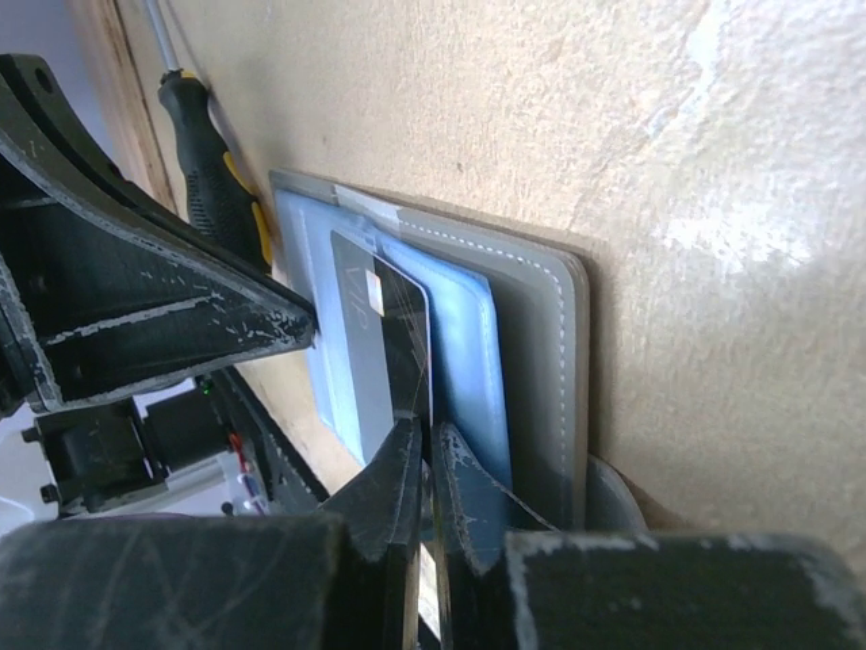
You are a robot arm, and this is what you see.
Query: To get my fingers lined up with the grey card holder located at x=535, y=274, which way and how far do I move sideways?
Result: 1.9cm to the right to line up with the grey card holder located at x=535, y=274.
